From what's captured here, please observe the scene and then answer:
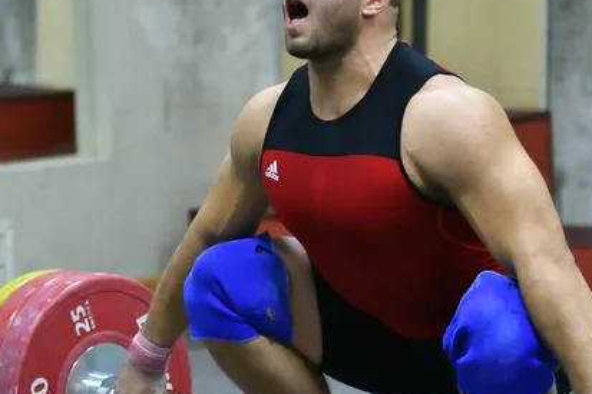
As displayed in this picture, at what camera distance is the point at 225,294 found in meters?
4.90

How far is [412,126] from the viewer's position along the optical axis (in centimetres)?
463

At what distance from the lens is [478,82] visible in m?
10.1

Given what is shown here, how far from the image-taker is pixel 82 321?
18.5ft

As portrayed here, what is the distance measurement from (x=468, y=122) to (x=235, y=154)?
2.28 feet

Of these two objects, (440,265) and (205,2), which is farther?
(205,2)

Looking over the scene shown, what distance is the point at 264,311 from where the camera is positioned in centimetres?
494

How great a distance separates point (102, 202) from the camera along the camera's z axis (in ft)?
32.6

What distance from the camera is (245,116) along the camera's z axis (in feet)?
16.8

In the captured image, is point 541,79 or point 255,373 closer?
point 255,373

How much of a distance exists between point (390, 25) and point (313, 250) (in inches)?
15.8

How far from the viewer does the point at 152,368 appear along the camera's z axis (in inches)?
211

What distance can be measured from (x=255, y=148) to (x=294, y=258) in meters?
0.22

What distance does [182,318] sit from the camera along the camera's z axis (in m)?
5.33

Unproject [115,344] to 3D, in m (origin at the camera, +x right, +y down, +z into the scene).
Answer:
(-0.35, 0.28, 5.74)

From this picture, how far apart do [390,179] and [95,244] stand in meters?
5.33

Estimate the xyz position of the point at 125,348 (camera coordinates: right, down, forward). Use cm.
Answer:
(-33, 29, 577)

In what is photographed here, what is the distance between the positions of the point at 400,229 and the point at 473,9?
5405 millimetres

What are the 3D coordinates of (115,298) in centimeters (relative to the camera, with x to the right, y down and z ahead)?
(-35, 20, 576)

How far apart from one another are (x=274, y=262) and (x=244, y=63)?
5.47 metres

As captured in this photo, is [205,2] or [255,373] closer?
[255,373]
